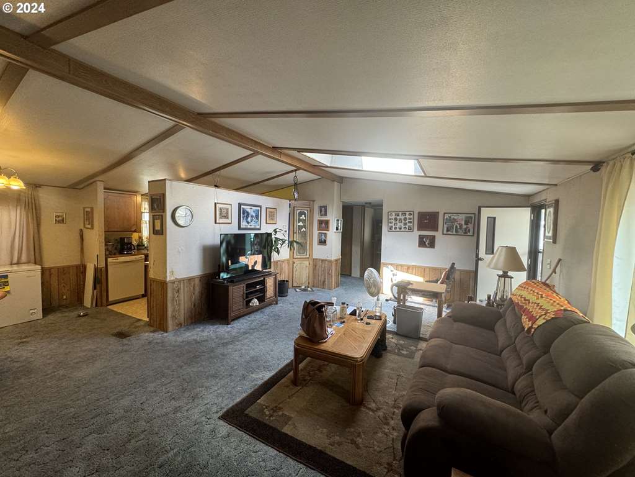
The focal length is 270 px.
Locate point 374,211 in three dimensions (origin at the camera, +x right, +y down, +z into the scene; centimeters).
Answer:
(176, -83, 821)

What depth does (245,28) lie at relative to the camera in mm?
1264

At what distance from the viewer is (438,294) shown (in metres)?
4.07

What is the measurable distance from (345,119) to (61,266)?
5698 mm

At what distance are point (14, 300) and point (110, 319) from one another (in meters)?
1.26

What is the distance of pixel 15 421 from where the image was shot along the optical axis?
208 centimetres

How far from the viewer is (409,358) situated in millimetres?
3178

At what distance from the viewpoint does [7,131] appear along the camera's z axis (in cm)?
260

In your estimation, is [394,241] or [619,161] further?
[394,241]

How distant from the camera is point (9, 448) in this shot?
1.83 meters

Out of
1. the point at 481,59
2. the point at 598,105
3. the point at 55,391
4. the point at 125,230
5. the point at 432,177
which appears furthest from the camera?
the point at 125,230

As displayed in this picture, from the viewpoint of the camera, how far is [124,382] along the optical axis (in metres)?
2.58

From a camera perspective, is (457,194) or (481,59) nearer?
(481,59)

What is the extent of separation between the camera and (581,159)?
230 cm

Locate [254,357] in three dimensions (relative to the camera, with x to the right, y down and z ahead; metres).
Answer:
(-0.74, 1.39, 3.14)

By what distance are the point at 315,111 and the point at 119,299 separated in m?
5.16

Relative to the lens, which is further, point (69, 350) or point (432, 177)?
point (432, 177)

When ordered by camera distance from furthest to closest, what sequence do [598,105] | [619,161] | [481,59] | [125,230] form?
[125,230] > [619,161] > [598,105] > [481,59]

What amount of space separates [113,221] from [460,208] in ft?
22.4

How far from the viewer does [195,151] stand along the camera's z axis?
3768 mm

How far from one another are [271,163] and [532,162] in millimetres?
3801

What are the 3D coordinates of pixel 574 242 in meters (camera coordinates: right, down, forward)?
(2.60, 0.04, 2.71)

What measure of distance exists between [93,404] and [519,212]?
21.7 feet
